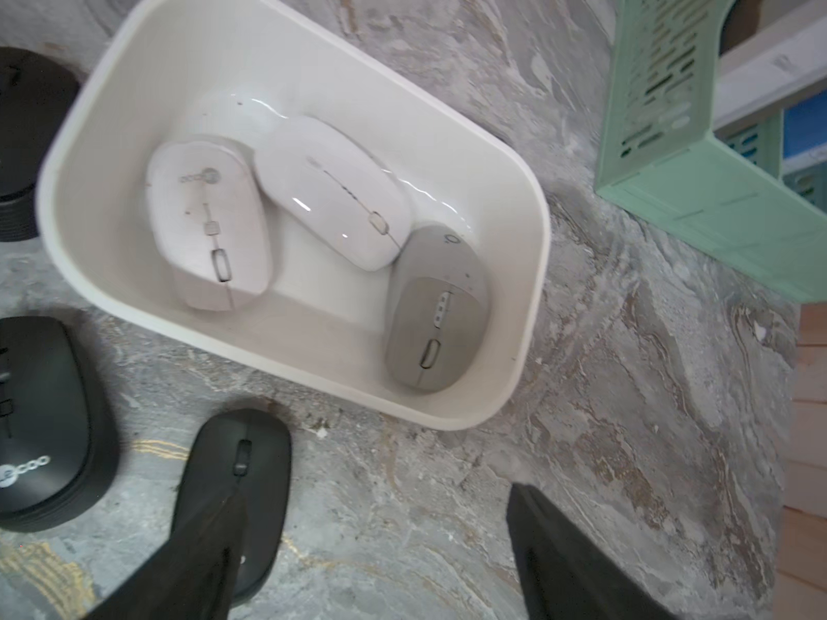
side offset from the gripper to the grey mouse at column 432, row 316 ... Right 3.2 centimeters
claw tip to the black mouse at column 239, row 455 distance ... 12.7 centimeters
L/R of the storage box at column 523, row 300 w.r.t. gripper ... Right
the storage box distance from lens ... 22.1 centimeters
the grey mouse at column 432, row 316 observed depth ... 22.4 centimeters
